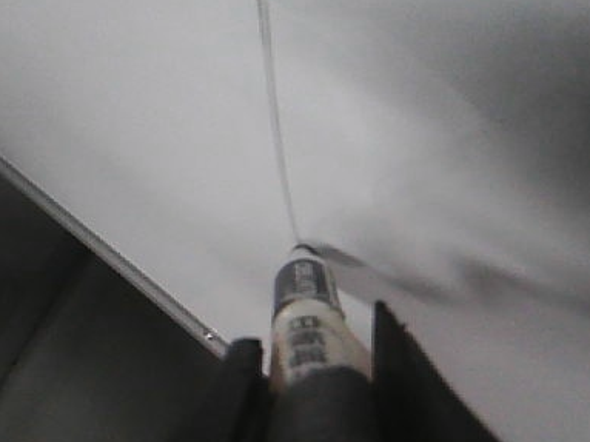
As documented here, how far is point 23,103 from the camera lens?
0.33m

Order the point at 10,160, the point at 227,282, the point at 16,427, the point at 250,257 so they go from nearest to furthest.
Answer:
the point at 250,257 < the point at 227,282 < the point at 10,160 < the point at 16,427

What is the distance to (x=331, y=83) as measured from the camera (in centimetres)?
15.1

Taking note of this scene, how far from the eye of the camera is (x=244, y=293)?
0.28m

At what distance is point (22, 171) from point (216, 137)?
0.25 metres

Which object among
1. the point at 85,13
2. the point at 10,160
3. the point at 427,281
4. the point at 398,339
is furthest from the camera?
the point at 10,160

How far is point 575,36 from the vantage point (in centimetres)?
10.1

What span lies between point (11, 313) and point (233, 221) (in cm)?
107.5

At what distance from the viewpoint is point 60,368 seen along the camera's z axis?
127.9 cm

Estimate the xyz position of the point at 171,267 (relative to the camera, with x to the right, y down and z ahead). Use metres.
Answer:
(-0.052, 0.020, 0.326)

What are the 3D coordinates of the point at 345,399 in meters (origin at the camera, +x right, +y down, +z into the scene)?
(0.006, 0.021, 0.093)

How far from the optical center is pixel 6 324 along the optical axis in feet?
4.02

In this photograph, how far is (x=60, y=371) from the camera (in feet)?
4.19

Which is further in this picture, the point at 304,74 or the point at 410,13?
the point at 304,74

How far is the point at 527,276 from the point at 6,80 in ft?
0.83

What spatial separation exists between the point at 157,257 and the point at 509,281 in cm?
20.7

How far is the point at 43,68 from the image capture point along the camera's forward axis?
27.6 cm

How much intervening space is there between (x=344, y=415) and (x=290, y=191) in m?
0.11

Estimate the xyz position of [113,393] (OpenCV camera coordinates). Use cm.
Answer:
(-28.6, 27.1, 122.0)

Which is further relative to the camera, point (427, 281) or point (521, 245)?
point (427, 281)

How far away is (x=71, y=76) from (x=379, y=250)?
0.14m

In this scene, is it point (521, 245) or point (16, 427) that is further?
point (16, 427)

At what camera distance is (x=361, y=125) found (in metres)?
0.15
